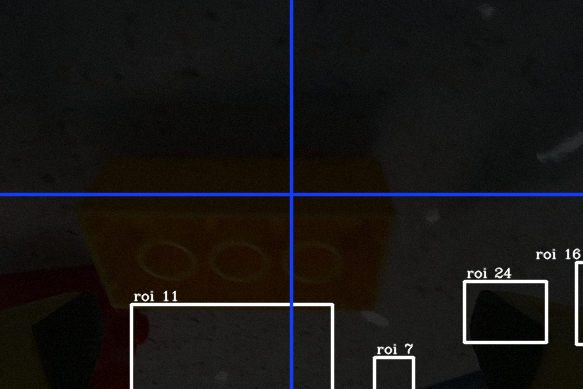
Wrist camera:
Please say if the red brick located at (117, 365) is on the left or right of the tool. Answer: left
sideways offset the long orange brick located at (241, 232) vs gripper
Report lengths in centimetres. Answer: left 1.0
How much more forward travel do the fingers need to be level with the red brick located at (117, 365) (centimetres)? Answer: 1.0
